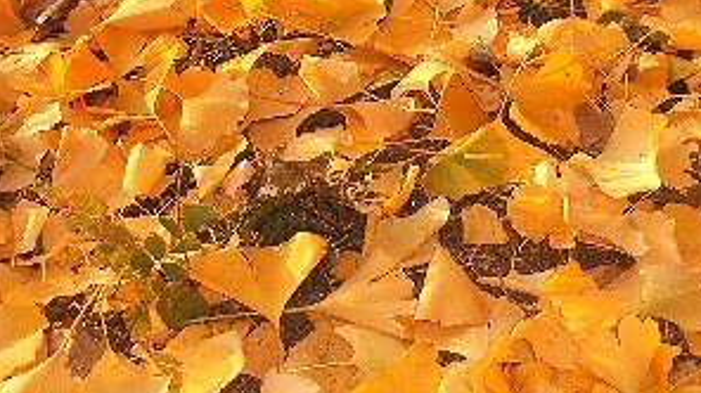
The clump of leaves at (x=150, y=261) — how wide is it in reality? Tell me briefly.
63 millimetres or so.
